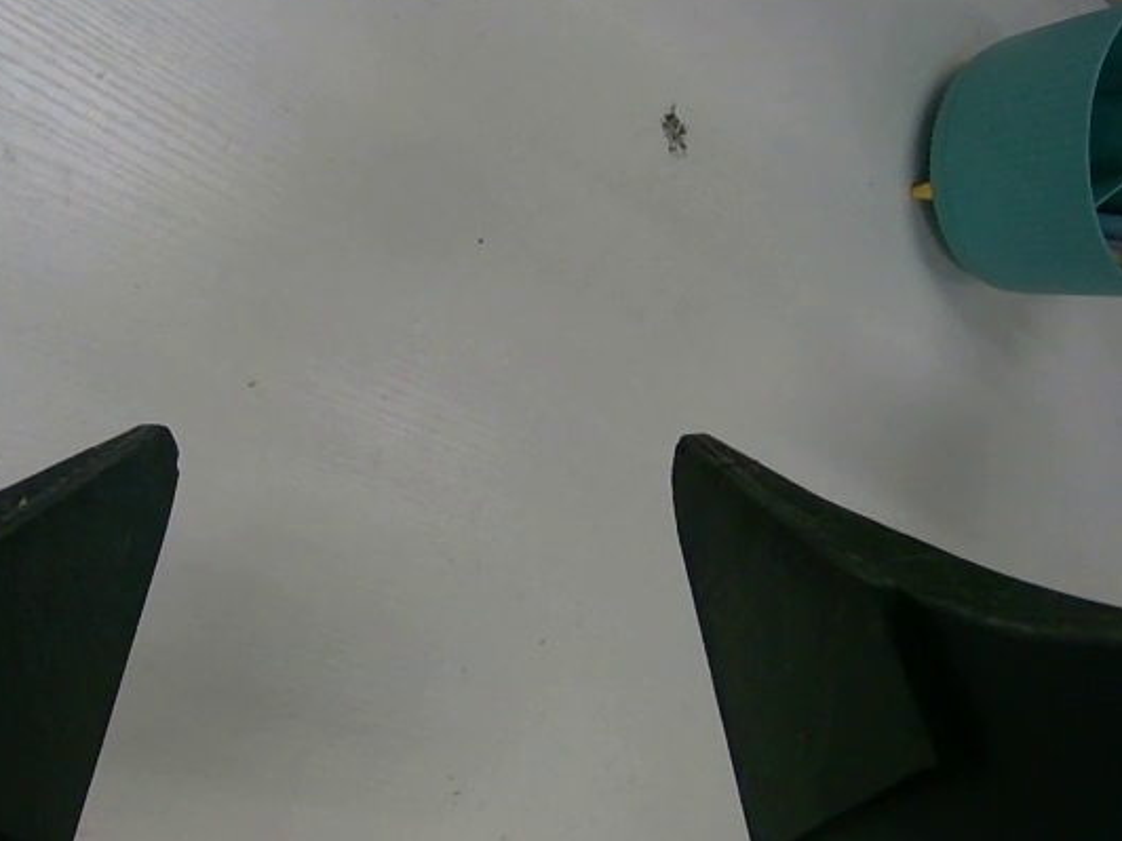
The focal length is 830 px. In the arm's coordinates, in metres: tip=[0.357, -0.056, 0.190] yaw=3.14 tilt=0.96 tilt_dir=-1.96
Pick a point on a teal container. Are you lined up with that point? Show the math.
Teal container: pixel (1049, 150)
Spot straight below the gripper: (214, 391)
Gap right in the image ≈ 0.369 m
Gap up in the image ≈ 0.110 m
Image right, in the arm's axes = (cos(yaw), sin(yaw)) = (cos(3.14), sin(3.14)) = (-1.000, 0.002)
Image up, in the arm's axes = (-sin(yaw), cos(yaw)) = (-0.002, -1.000)
Move = gap right × image right + gap up × image up = 0.369 × (-1.000, 0.002) + 0.110 × (-0.002, -1.000) = (-0.369, -0.109) m
Goal = tip + move = (0.357, -0.056) + (-0.369, -0.109) = (-0.012, -0.165) m
Distance to move = √((-0.369)² + (-0.109)²) = 0.385 m
Lined up (within 0.02 m)? 0.385 ≥ 0.02, so no
